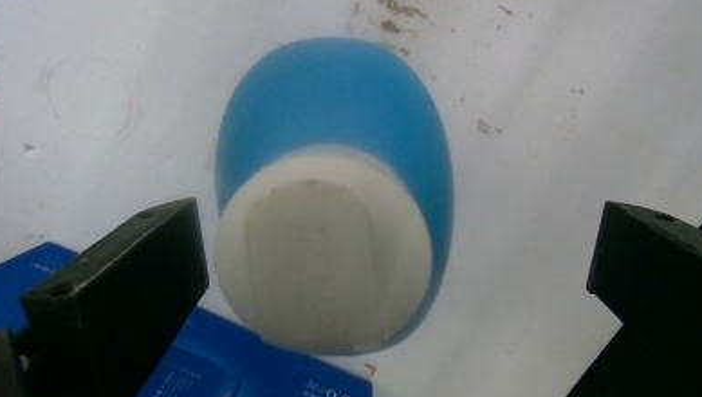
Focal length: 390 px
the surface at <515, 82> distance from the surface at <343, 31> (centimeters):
10.5
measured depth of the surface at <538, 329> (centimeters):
27.5
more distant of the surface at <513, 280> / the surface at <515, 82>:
surface at <513, 280>
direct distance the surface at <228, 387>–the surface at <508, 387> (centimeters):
20.1
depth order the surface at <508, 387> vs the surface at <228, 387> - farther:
surface at <508, 387>
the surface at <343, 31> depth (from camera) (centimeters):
22.4
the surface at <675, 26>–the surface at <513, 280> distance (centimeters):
17.8
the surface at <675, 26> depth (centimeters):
21.9
